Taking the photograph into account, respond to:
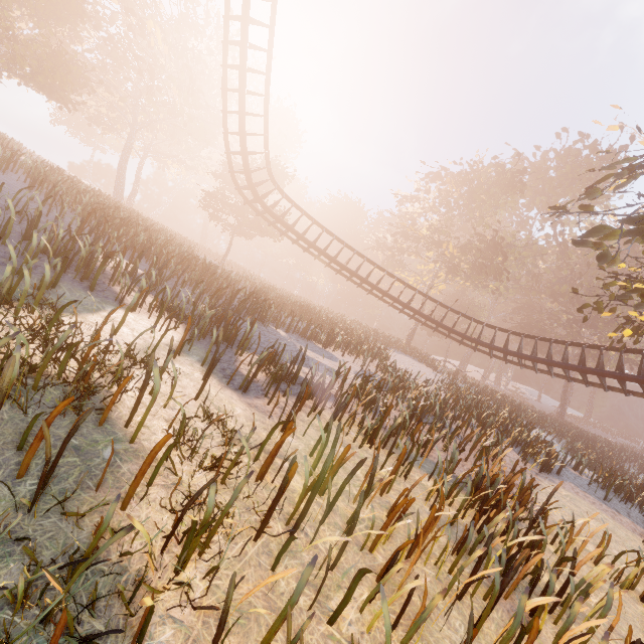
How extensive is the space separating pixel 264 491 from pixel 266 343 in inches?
296

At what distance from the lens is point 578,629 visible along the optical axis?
3.64m

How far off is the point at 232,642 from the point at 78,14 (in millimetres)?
34084

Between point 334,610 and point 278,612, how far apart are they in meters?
0.68

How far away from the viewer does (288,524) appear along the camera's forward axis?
4160 millimetres

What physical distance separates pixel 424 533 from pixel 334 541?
1279 millimetres

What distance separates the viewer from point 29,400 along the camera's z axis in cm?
392

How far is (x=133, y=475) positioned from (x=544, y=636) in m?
6.00

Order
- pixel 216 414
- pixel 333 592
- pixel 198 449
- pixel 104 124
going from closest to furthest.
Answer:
pixel 333 592 < pixel 198 449 < pixel 216 414 < pixel 104 124

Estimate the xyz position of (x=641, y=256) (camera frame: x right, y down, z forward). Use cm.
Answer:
(4474, -923, 4509)

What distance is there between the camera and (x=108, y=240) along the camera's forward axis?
970 cm

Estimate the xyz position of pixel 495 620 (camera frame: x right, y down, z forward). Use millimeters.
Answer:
(2358, 4054, 4375)

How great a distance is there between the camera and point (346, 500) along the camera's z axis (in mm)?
5285

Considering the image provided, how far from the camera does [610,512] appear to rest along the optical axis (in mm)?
12445

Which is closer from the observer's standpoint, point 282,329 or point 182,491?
point 182,491

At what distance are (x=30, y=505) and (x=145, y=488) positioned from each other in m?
1.06

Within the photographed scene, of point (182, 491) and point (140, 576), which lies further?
point (182, 491)

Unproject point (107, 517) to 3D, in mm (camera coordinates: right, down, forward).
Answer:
(-1737, 1582, 2604)

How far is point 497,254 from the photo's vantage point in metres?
33.3

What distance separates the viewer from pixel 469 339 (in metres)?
22.5

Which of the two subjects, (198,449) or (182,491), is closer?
(182,491)

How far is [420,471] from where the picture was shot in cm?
780

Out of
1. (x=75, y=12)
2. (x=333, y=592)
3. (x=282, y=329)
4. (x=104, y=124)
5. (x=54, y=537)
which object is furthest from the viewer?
(x=104, y=124)
